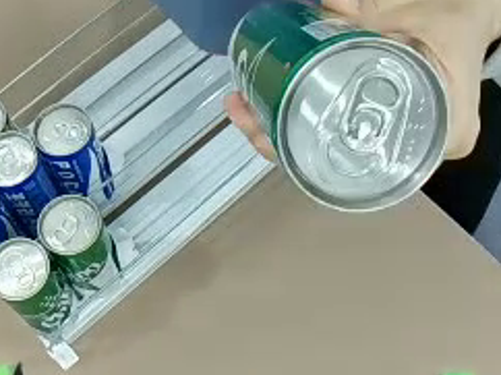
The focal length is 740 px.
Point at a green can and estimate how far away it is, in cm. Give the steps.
Position in the image: (23, 280)
Edges: (10, 306), (50, 266)
Size in the image = sqrt((50 - 10)^2 + (306 - 266)^2) = 57 px
Physical size ≈ 4.5 cm
Distance from the camera = focal length * physical size / size in the image = 740 * 4.5 / 57 = 58.4 cm
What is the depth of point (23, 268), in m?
0.570
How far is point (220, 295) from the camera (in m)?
0.703
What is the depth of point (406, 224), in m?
0.728
